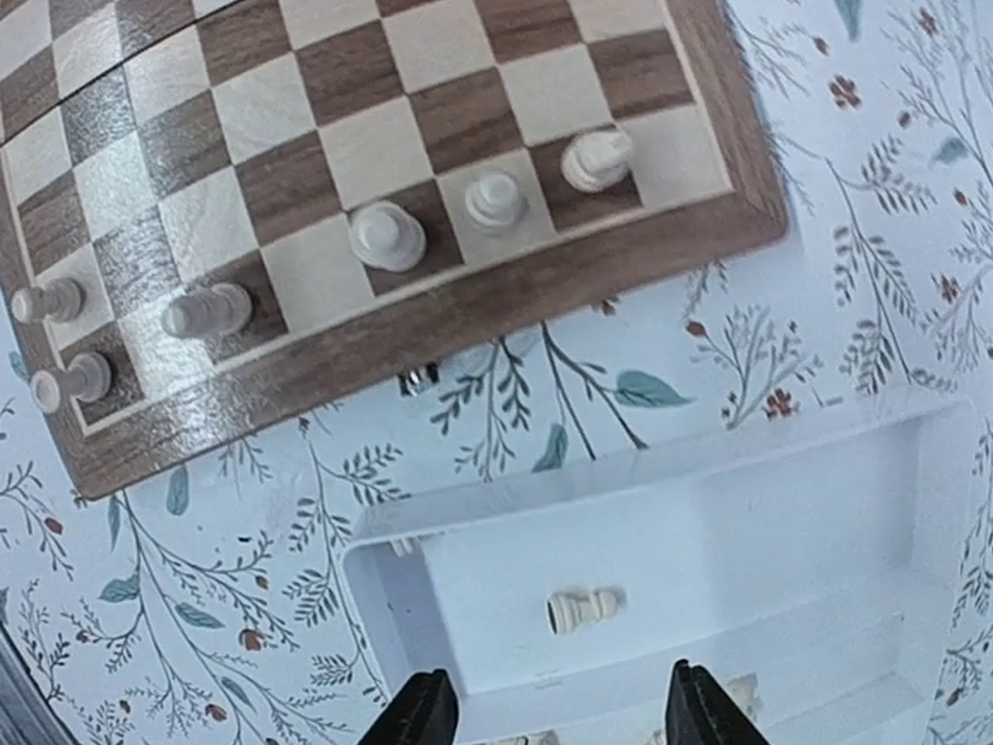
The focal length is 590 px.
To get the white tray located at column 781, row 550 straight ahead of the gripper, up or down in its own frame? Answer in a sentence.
To aim directly at the white tray located at column 781, row 550, the end effector must shift, in its own frame, down.

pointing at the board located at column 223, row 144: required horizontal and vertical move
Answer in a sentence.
Move 108mm to the left and 94mm up.

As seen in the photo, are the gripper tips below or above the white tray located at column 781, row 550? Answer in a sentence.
In the photo, the gripper tips are below the white tray located at column 781, row 550.

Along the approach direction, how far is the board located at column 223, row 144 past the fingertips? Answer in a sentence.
It's 116mm.

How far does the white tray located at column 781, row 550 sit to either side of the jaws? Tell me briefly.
Something like 105mm to the right.

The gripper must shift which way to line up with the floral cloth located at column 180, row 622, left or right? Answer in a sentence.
That's left.

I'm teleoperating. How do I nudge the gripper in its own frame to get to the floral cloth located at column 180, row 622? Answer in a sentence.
Move the gripper 167mm to the left, 95mm down and 88mm forward.

